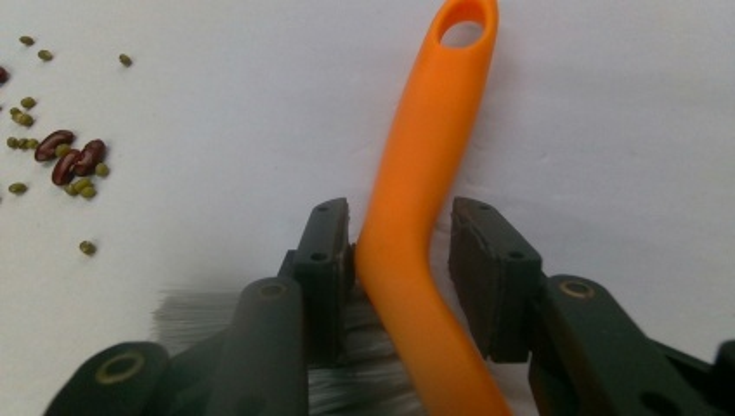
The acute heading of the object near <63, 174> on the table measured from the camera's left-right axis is 81 degrees.
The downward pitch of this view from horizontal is 65 degrees.
